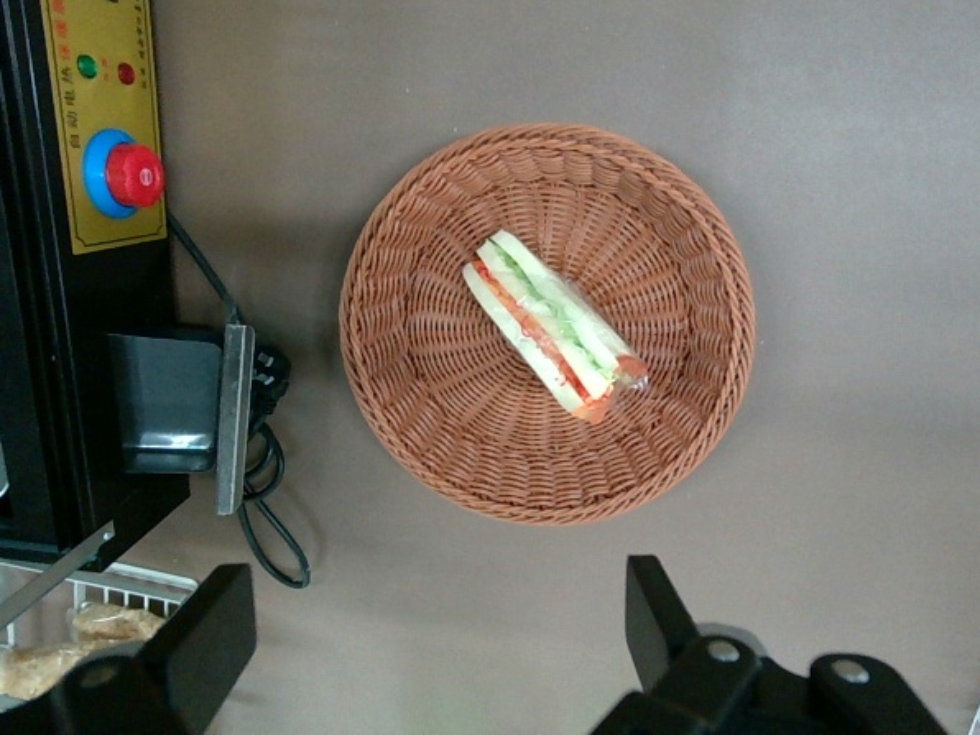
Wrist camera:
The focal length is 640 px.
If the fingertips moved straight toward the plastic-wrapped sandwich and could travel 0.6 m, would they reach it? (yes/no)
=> yes
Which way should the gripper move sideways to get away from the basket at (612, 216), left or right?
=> left
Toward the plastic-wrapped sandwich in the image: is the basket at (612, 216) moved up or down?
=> down
